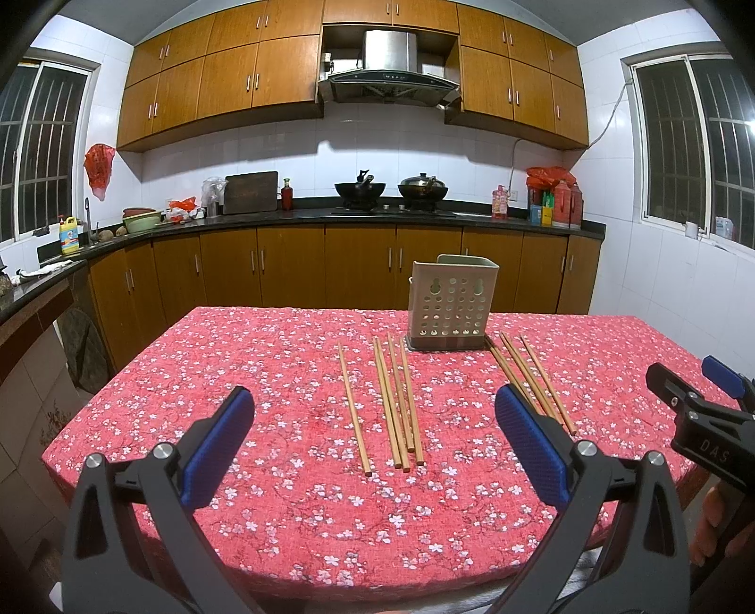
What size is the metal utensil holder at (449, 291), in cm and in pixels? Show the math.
Actual span ≈ 15.4 cm
Opposite edges: (451, 349), (454, 255)
Span in the image = √((454 - 451)² + (349 - 255)²) = 94 px
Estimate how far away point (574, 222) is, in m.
1.76
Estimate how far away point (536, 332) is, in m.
0.52
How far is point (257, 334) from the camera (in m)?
0.49
